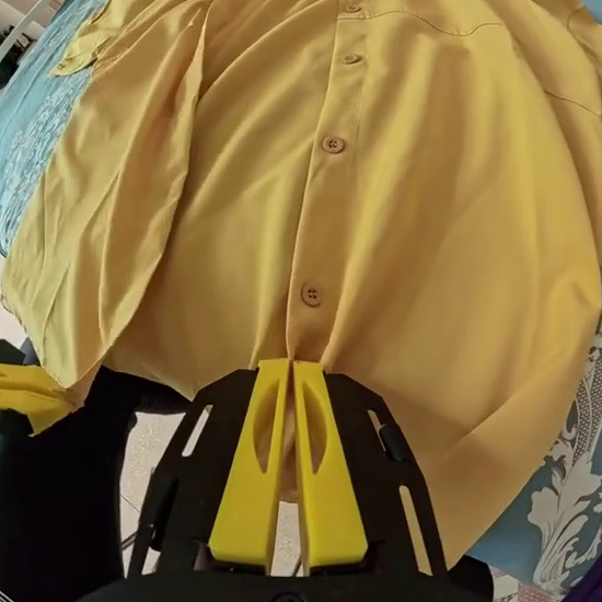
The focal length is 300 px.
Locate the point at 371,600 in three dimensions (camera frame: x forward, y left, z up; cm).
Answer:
(3.5, -1.4, -5.1)

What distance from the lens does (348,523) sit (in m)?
0.06

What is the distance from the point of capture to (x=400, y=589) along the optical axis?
0.121 feet

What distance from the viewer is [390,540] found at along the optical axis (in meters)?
0.05

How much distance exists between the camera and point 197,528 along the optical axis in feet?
0.17

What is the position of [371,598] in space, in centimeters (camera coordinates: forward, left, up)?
(3.6, -1.4, -5.1)

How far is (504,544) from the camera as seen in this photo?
156mm

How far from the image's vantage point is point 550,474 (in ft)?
0.53

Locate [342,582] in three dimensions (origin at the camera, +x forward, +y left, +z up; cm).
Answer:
(3.8, -0.8, -4.9)

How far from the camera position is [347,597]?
36 mm

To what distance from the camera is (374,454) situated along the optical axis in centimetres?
7.5

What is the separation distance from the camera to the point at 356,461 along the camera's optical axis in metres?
0.07
